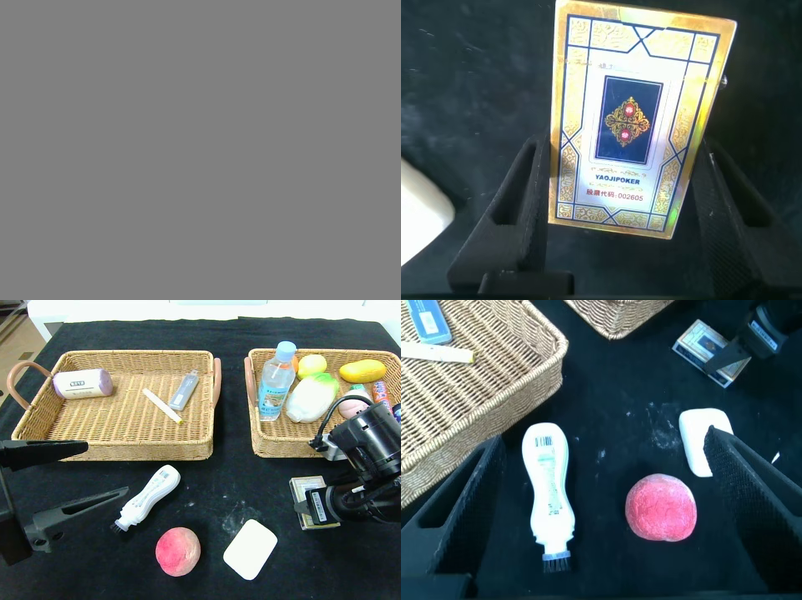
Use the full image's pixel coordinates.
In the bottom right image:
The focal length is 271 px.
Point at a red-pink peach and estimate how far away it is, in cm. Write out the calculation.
Position in the image: (661, 506)
Opposite edges: (625, 507), (696, 507)
Apparent span = 696 - 625 = 71 px
True span ≈ 6.7 cm
Depth = focal length × true span / apparent span = 271 × 6.7 / 71 = 25.6 cm
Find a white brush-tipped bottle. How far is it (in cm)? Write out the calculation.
Position in the image: (548, 496)
Opposite edges: (542, 423), (556, 570)
Apparent span = √((556 - 542)² + (570 - 423)²) = 148 px
True span ≈ 14.6 cm
Depth = focal length × true span / apparent span = 271 × 14.6 / 148 = 26.7 cm
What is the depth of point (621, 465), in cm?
32.1
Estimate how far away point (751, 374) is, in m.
0.404
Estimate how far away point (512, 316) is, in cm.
33.5
